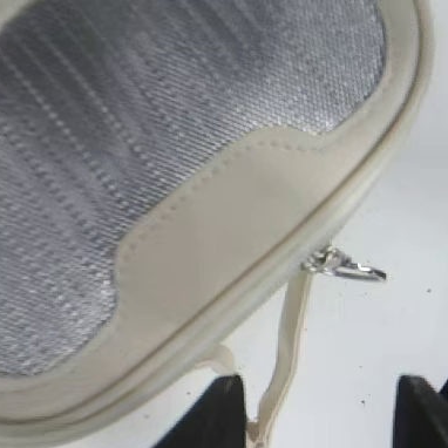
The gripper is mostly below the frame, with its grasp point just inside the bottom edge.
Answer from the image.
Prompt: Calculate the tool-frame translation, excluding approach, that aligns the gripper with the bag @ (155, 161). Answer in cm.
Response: 4.0 centimeters left, 4.8 centimeters up

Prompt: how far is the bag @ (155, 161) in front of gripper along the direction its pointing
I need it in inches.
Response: 1.7 inches

